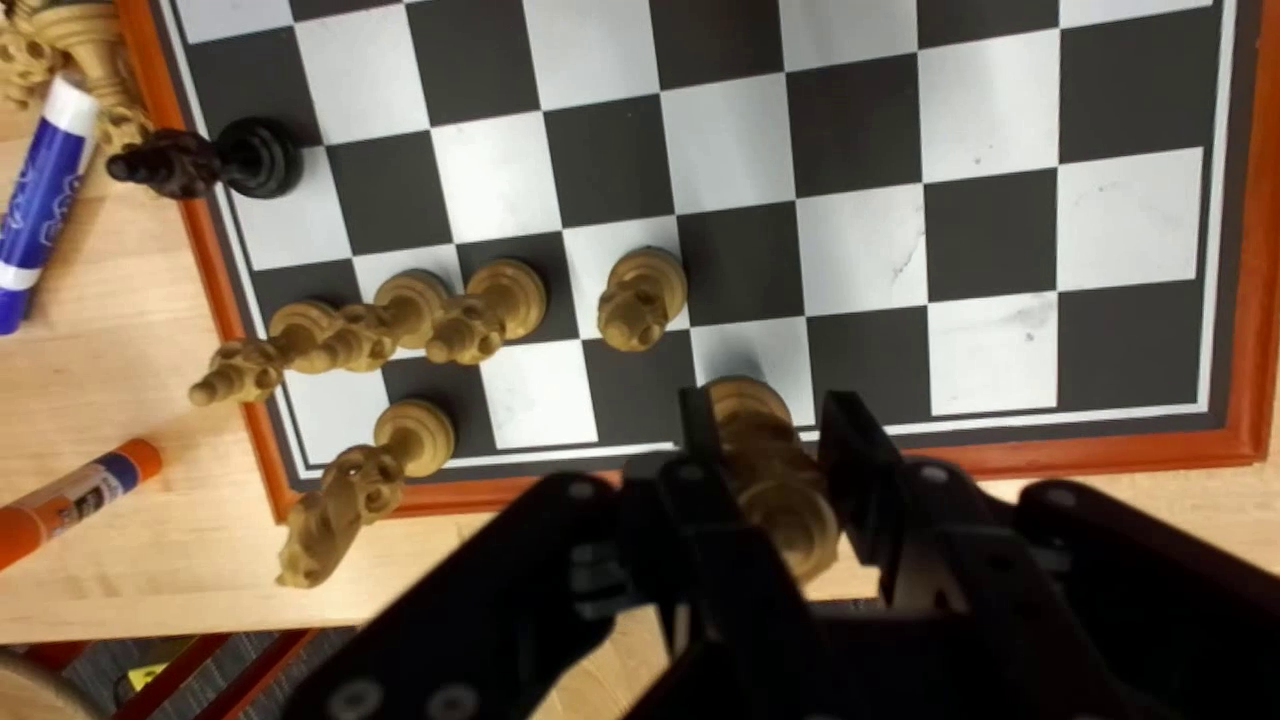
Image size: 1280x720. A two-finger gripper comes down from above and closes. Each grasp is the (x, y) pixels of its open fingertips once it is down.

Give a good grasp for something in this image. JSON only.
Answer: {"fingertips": [[594, 339], [690, 262]]}

